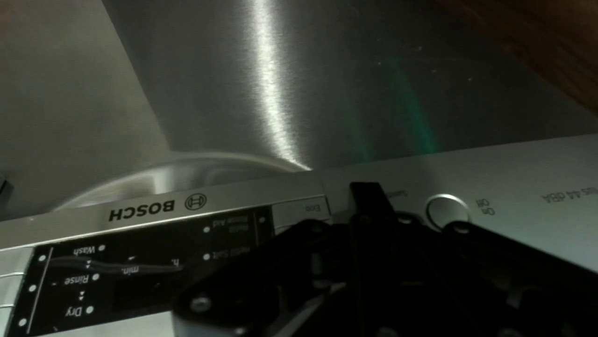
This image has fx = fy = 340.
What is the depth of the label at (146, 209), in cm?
17.5
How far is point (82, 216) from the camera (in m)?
0.182
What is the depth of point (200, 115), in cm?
27.5
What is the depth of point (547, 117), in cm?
24.7
